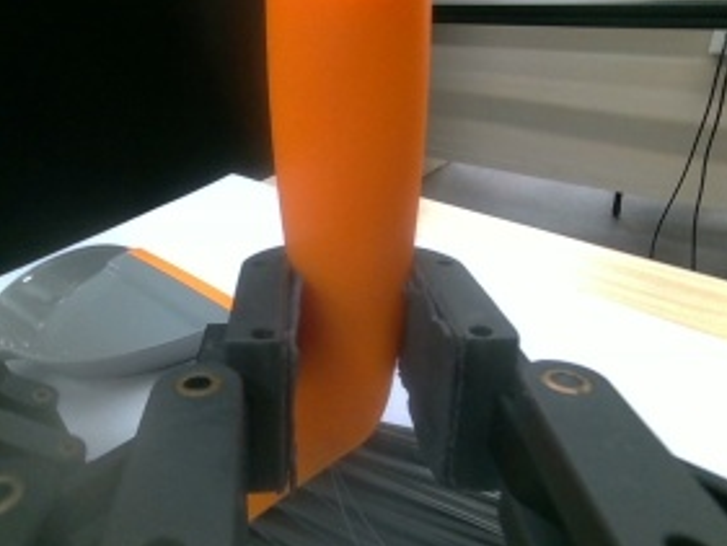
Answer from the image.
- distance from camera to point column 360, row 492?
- 10.7 inches
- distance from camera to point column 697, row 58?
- 47.7 inches
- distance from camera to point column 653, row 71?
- 49.9 inches
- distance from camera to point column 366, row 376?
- 3.8 inches
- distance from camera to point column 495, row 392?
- 3.1 inches
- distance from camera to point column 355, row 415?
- 3.9 inches
